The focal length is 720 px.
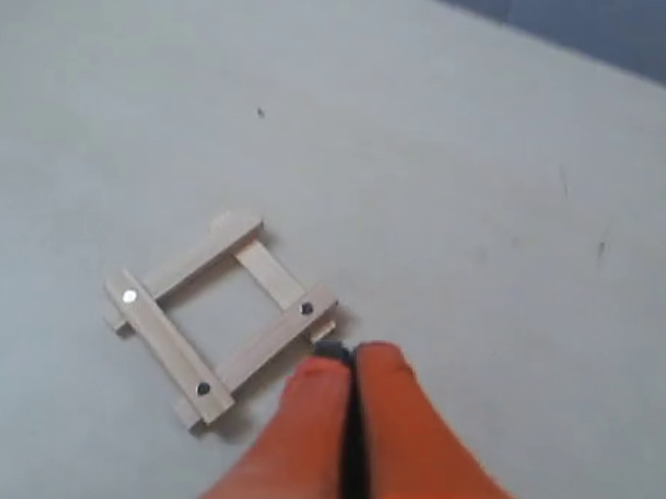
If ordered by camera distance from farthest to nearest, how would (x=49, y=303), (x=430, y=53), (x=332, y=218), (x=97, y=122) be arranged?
(x=430, y=53) > (x=97, y=122) > (x=332, y=218) > (x=49, y=303)

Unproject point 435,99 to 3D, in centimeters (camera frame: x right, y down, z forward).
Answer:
(8.0, -11.8, 56.0)

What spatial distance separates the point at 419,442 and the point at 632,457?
0.37 meters

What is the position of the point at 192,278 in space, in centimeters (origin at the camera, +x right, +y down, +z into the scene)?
(-8.8, 1.8, 46.2)

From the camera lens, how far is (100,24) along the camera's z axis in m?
0.60

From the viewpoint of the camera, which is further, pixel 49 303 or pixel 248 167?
pixel 248 167

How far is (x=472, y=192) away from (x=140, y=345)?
0.24 m

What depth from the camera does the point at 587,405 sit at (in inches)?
16.69

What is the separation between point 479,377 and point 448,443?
1.168 ft

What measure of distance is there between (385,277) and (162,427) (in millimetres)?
160

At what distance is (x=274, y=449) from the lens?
0.09 metres

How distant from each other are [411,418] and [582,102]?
0.53 metres

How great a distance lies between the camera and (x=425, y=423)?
9.2cm

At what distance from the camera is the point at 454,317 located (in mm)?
454

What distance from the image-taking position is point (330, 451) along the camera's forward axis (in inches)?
3.37

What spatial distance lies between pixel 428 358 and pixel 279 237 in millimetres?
126

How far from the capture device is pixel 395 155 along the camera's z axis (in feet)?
1.73

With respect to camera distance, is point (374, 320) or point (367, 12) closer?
point (374, 320)

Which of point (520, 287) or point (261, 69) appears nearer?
point (520, 287)

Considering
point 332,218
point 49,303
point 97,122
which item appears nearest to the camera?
point 49,303

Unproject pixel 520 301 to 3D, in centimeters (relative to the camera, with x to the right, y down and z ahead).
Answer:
(12.0, 3.3, 46.2)

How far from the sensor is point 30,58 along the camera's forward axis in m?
0.57

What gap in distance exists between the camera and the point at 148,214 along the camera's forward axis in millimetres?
488
